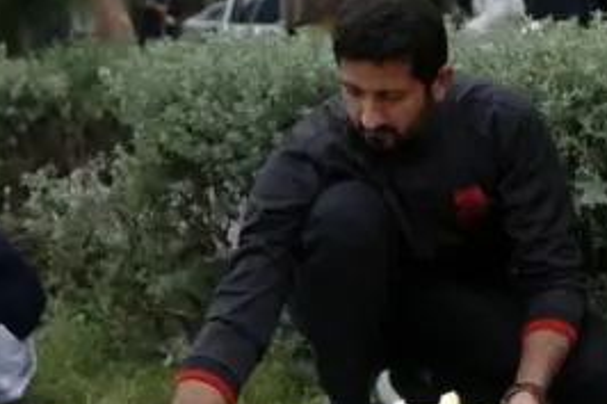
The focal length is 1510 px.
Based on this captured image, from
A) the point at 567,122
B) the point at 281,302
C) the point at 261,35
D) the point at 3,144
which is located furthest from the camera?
the point at 3,144

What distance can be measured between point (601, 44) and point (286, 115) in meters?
0.92

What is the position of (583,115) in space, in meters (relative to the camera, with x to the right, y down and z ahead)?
(0.64, -0.20, 3.41)

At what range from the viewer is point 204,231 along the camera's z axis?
425 centimetres

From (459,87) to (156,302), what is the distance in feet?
4.93

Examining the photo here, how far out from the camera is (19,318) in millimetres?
3959

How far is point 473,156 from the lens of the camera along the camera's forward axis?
10.4 feet

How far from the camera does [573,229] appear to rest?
3.25 meters

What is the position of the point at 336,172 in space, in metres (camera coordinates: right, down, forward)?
(0.07, -0.06, 3.21)

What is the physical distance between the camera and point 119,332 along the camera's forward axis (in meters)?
4.57

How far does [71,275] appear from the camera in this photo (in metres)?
4.87

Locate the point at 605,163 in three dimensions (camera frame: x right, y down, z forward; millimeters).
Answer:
(691, -89, 3423)

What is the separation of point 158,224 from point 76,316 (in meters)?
0.70

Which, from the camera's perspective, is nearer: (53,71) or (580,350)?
(580,350)

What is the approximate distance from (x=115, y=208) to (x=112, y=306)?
302 mm

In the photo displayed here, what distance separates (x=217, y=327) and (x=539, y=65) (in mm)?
1247

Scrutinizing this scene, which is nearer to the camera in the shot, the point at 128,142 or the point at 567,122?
the point at 567,122

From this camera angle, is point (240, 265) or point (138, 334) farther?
point (138, 334)

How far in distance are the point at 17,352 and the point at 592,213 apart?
164cm

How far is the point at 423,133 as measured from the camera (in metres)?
3.17

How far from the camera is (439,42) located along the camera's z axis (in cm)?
301

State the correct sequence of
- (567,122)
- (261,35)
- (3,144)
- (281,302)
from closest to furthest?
1. (281,302)
2. (567,122)
3. (261,35)
4. (3,144)

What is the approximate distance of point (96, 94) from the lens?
5.15 meters
